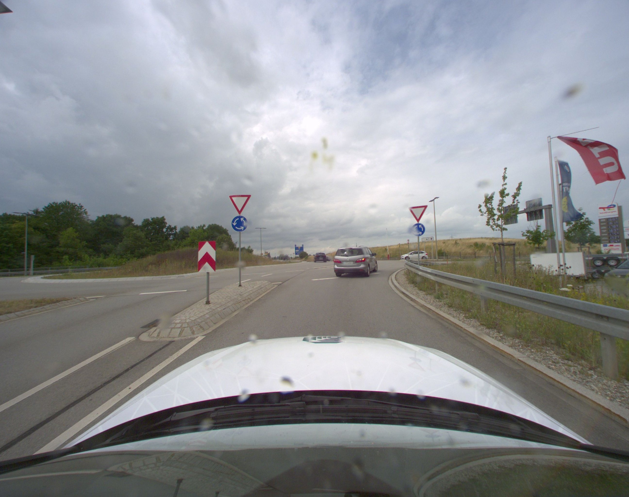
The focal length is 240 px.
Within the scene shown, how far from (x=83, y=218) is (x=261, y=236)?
69111mm

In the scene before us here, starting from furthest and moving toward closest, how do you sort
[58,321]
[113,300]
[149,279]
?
[149,279], [113,300], [58,321]

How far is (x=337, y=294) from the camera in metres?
7.53

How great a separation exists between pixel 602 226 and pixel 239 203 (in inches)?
1444

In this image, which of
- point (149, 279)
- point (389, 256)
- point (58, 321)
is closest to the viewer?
point (58, 321)

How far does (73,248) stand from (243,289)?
62883 mm

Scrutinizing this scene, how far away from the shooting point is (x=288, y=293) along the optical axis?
7.92 metres

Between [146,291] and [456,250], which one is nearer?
[146,291]

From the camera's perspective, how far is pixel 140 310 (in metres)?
6.11

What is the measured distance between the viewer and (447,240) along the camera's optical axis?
7051 cm

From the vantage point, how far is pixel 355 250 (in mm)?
11342

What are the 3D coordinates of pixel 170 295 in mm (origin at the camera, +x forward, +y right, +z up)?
(8083, -5080, -1654)

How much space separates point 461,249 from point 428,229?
49.3m

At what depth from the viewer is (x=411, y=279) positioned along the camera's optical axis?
912cm

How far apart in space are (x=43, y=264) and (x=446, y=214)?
6779 centimetres

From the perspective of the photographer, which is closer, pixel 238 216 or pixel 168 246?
pixel 238 216

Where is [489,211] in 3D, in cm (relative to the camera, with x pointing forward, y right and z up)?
(1042, 756, 154)

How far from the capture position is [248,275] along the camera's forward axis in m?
14.6

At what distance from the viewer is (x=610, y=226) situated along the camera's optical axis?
2440cm

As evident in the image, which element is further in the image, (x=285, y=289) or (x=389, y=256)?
(x=389, y=256)

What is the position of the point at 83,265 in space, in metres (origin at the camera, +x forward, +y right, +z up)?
(40.92, -40.88, -3.19)

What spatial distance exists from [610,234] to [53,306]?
137ft

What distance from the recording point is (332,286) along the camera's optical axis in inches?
361
